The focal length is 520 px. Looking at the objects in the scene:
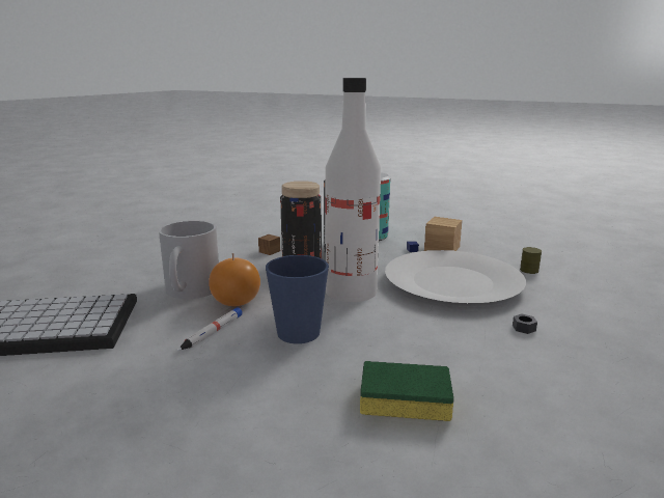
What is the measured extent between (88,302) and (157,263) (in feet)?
0.632

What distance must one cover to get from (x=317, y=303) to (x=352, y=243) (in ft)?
0.411

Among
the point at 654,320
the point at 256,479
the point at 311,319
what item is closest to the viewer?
the point at 256,479

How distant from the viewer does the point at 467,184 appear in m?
1.459

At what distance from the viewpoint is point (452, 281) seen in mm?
796

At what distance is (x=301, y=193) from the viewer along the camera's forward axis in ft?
2.619

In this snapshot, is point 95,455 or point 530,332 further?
point 530,332

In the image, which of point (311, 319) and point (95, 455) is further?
point (311, 319)

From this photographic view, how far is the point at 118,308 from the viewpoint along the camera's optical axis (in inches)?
26.66

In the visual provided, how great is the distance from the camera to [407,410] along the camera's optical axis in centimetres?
49.1

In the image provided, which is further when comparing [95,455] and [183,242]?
[183,242]

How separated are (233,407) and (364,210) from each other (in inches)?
12.22

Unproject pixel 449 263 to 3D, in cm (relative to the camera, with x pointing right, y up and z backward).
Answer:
(19.6, -2.3, -86.2)

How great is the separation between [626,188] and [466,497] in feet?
4.192

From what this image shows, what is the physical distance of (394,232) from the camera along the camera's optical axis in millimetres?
1038

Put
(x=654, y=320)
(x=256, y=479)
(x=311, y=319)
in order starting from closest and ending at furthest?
(x=256, y=479) → (x=311, y=319) → (x=654, y=320)

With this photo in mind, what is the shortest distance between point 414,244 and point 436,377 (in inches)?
17.24

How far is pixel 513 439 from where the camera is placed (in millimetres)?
468

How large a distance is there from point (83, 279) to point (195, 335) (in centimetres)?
30.0

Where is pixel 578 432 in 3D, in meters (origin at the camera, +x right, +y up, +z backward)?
(0.227, -0.168, -0.478)

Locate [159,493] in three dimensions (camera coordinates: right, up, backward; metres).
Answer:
(-0.136, -0.192, -0.409)

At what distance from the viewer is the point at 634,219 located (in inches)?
44.55

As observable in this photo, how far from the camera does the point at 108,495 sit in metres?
0.407
